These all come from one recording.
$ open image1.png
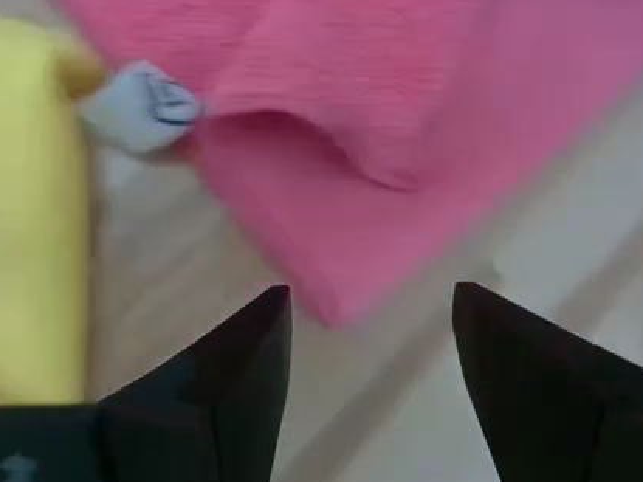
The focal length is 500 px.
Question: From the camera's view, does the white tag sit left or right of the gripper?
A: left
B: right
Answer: A: left

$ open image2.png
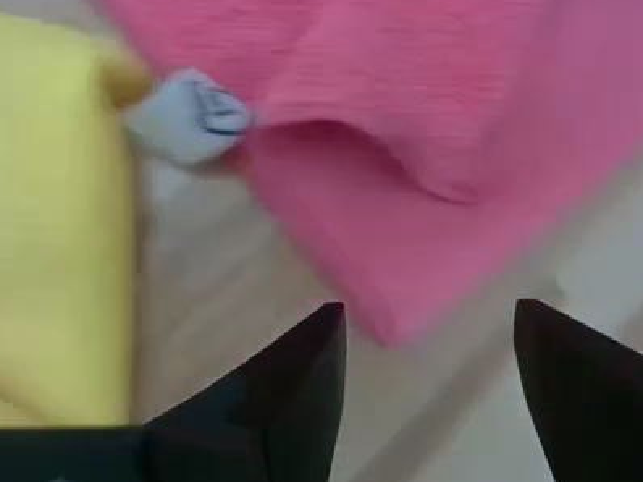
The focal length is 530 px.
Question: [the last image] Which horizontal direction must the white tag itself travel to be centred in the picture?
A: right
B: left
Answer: A: right

